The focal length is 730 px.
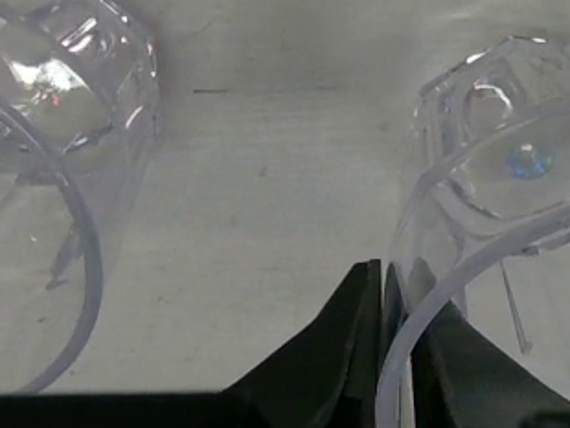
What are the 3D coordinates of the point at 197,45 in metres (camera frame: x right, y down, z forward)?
(-0.024, -0.048, 0.206)

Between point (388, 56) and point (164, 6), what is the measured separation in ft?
0.21

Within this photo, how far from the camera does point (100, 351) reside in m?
0.27

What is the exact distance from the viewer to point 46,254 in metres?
0.25

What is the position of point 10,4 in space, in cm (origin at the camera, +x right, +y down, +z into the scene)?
(-7.3, -5.7, 20.4)

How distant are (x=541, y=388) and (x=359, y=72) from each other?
137 mm

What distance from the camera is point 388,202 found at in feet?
0.74

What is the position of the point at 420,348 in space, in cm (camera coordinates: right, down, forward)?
(2.2, 2.2, 11.6)

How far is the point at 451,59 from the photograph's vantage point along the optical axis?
202 millimetres

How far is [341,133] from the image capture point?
21.6 cm

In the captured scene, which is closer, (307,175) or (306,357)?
(306,357)

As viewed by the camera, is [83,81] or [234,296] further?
[234,296]

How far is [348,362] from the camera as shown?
9.6cm

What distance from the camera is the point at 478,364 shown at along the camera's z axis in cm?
9.2

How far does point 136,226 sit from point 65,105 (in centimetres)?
4.5

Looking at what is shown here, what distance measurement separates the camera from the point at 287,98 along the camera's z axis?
0.696 ft

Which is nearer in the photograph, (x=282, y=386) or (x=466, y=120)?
(x=282, y=386)

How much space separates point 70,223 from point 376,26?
0.372 ft

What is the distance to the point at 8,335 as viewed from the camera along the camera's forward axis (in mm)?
264

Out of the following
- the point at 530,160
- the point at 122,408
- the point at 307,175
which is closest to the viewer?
the point at 122,408

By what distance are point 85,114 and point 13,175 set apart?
33 millimetres

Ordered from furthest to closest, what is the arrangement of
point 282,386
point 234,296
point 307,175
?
point 234,296
point 307,175
point 282,386
